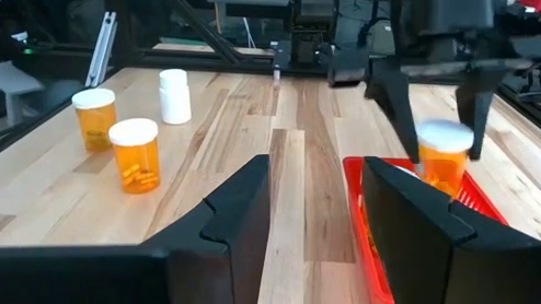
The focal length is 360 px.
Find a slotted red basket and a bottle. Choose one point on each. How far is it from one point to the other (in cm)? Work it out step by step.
Slotted red basket: at (375, 277), depth ≈ 27.1 cm
Bottle: at (175, 101), depth ≈ 48.7 cm
Offset in the image plane ≈ 26.1 cm
Depth offset = 48.7 − 27.1 = 21.6 cm
Distance = √(offset in the image plane² + depth offset²) = √(26.1² + 21.6²) = 33.9 cm
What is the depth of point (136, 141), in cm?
33.5
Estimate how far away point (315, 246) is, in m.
0.309
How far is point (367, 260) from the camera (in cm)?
28.4
